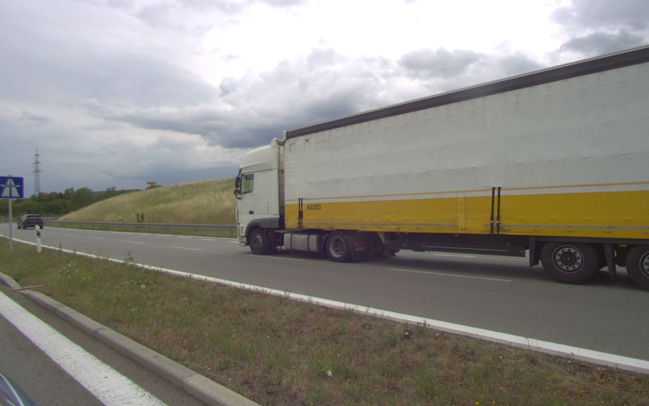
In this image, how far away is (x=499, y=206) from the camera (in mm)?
8031

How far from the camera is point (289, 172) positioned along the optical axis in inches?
494

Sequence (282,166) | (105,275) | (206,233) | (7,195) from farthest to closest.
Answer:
(206,233) > (7,195) > (282,166) > (105,275)

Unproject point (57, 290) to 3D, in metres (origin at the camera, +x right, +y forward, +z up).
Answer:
(-4.92, 7.05, -1.57)

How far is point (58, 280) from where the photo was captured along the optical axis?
8.30 m

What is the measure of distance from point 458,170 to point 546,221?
2.02 metres

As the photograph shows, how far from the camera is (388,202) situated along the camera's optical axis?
9834mm

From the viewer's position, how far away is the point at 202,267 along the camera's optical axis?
33.3 feet

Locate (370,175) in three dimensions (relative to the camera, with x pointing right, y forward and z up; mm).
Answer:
(1210, 10231, 704)

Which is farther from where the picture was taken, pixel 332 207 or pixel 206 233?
pixel 206 233

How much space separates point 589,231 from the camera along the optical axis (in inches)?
275

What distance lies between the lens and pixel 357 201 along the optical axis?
10.6 m

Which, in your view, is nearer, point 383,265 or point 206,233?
point 383,265

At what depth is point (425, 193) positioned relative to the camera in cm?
914

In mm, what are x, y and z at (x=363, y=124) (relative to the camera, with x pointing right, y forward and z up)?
(1047, 10399, 2048)

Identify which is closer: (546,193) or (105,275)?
(546,193)

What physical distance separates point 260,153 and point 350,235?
4935 mm

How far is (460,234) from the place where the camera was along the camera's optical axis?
359 inches

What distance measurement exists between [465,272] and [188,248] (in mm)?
12685

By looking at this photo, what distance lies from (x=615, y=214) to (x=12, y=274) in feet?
42.0

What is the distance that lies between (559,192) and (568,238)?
101cm

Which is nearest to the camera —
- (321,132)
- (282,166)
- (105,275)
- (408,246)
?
(105,275)

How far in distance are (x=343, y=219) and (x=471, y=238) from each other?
3480 mm
